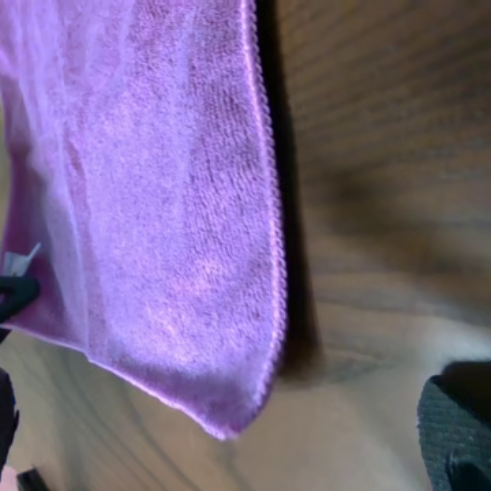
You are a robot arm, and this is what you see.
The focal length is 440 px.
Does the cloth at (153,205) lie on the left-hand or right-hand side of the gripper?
left
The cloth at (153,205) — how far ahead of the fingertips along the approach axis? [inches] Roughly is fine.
4 in
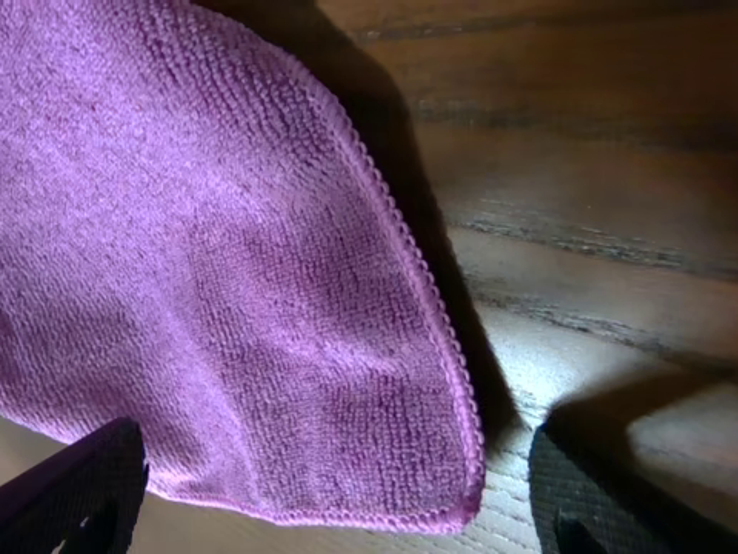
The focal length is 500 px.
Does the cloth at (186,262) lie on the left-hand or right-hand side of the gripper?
left
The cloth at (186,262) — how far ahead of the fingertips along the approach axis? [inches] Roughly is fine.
2 in
